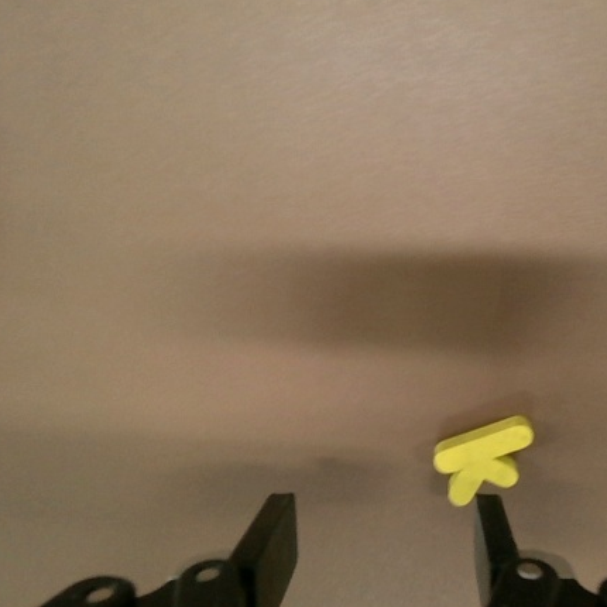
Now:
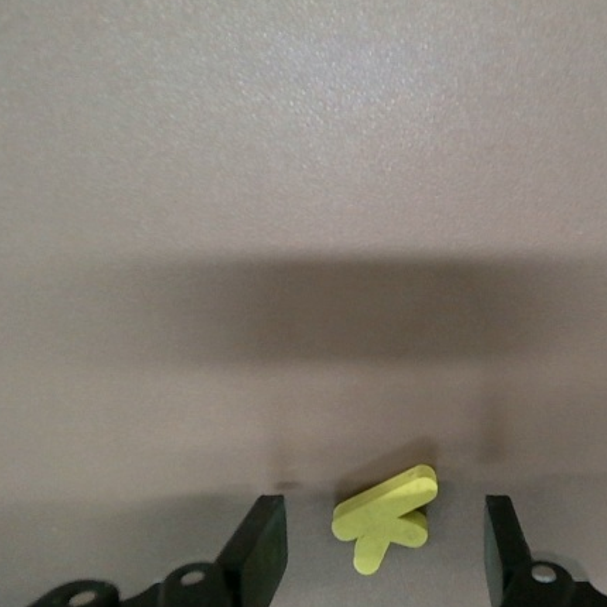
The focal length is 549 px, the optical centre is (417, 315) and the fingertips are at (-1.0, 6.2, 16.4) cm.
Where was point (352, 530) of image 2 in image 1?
[451, 464]
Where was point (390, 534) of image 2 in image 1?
[484, 472]
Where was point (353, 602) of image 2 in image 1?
[445, 528]
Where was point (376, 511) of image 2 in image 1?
[474, 451]
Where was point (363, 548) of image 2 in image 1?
[458, 482]
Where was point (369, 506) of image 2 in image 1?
[468, 445]
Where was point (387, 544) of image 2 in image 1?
[480, 481]
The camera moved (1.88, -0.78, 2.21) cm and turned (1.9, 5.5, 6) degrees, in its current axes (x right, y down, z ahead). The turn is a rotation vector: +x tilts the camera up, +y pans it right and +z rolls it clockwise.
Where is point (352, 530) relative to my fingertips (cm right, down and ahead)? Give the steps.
Match in image 1: (451, 464)
Lens distortion: small
With the camera's turn undone = (451, 464) rotated by (-1.9, -5.5, -6) degrees = (415, 482)
Shift in x = 415 − 352 = 63 px
Pixels from centre = 415 − 417 = -2 px
Depth = (focal length × move right − pixels from centre × move ahead) ÷ shift = (549 × 1.88 − (-2) × 2.21) ÷ 63 = (1032.12 − (-4.42)) ÷ 63 = 1036.54 ÷ 63 = 16.5 cm
Right of the camera = (x − centre x) × depth ÷ focal length = (352 − 417) × 16.5 ÷ 549 = -2.0 cm
Down from the camera = (y − centre y) × depth ÷ focal length = (530 − 315) × 16.5 ÷ 549 = 6.5 cm
From the fingertips = (right, down, depth) − fingertips = (-2.0, 6.5, 16.5) − (-1.0, 6.2, 16.4) = (-1.0, 0.3, 0.1) cm
If I closed now, would that point be between the fingertips? yes
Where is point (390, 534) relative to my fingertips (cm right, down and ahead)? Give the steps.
Match in image 1: (484, 472)
Lens distortion: small
With the camera's turn undone = (484, 472) rotated by (-1.9, -5.5, -6) degrees = (448, 485)
Shift in x = 448 − 390 = 58 px
Pixels from centre = 448 − 417 = 31 px
Depth = (focal length × move right − pixels from centre × move ahead) ÷ shift = (549 × 1.88 − 31 × 2.21) ÷ 58 = (1032.12 − 68.51) ÷ 58 = 963.61 ÷ 58 = 16.6 cm
Right of the camera = (x − centre x) × depth ÷ focal length = (390 − 417) × 16.6 ÷ 549 = -0.8 cm
Down from the camera = (y − centre y) × depth ÷ focal length = (534 − 315) × 16.6 ÷ 549 = 6.6 cm
From the fingertips = (right, down, depth) − fingertips = (-0.8, 6.6, 16.6) − (-1.0, 6.2, 16.4) = (0.2, 0.4, 0.2) cm
If I closed now, would that point be between the fingertips? yes
